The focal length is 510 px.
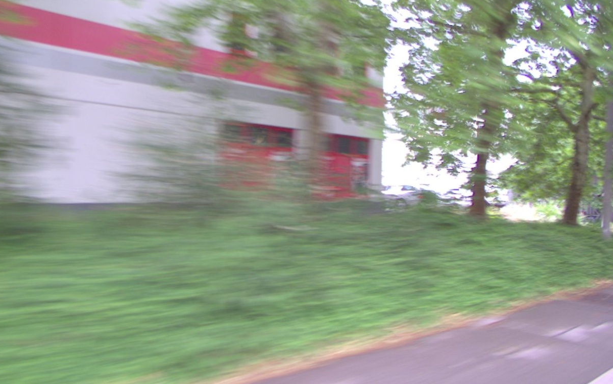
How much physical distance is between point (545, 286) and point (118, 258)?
758 centimetres

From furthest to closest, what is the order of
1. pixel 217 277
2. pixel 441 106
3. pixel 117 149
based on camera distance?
pixel 117 149
pixel 441 106
pixel 217 277

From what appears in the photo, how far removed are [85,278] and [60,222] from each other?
2657mm

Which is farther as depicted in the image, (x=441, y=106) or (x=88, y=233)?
(x=441, y=106)

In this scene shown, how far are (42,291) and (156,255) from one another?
1.19 meters

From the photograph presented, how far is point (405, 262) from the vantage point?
7.06 meters

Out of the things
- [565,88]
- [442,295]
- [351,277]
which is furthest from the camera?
[565,88]

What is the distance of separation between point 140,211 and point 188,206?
0.79m

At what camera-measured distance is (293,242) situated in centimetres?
630

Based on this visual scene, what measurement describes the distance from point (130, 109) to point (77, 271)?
9979mm

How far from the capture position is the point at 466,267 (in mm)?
8210

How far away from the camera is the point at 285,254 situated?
5877 mm

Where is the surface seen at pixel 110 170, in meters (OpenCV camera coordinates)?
(-5.24, -0.57, 13.07)

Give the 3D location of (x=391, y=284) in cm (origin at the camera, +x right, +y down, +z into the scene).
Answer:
(106, 113, 657)

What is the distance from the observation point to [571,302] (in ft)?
28.5

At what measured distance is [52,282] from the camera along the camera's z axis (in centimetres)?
389

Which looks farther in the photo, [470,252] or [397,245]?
[470,252]

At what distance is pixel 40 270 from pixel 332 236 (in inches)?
138

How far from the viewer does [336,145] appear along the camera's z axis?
20.1m

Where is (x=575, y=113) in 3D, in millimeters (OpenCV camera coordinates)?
(11467, -3205, 23741)

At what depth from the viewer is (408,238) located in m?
7.56

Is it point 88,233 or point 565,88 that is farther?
point 565,88

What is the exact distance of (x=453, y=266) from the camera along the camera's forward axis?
768cm
